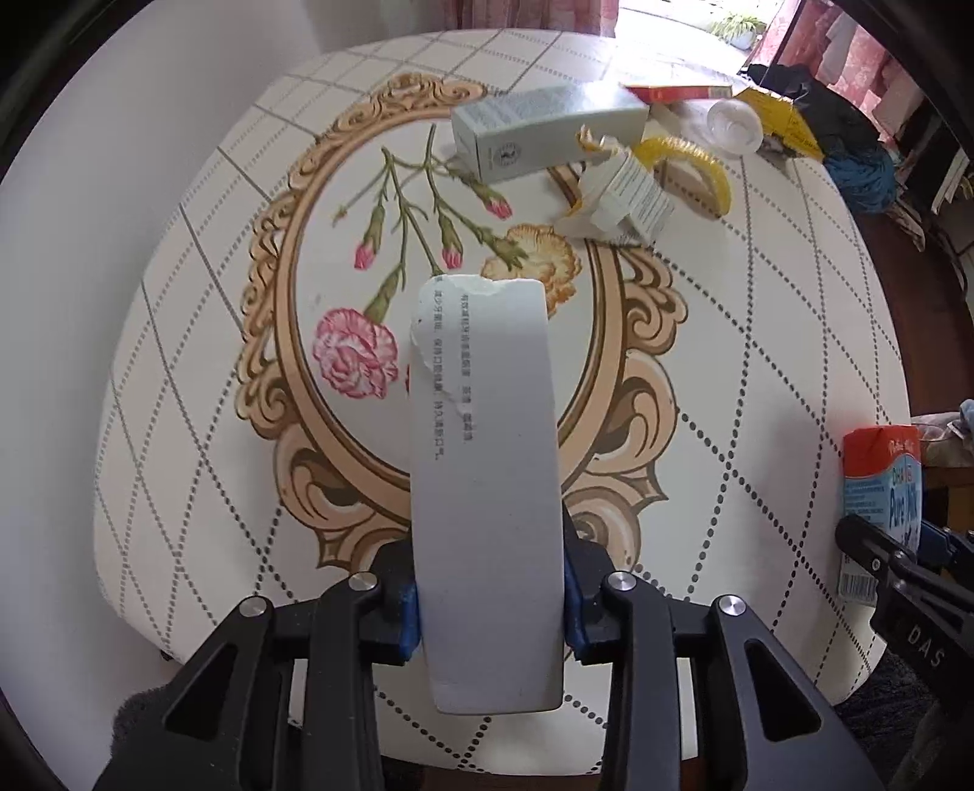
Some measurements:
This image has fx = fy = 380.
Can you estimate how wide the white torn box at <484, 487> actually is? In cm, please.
I'd estimate 3.4 cm.
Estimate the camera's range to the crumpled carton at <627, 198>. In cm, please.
It's roughly 14.7 cm from the lens.
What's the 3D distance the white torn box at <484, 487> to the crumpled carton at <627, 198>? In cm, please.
Just about 14.9 cm.
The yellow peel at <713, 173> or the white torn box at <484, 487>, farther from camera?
The yellow peel is farther.
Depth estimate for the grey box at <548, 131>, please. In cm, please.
Looks like 14.7 cm.
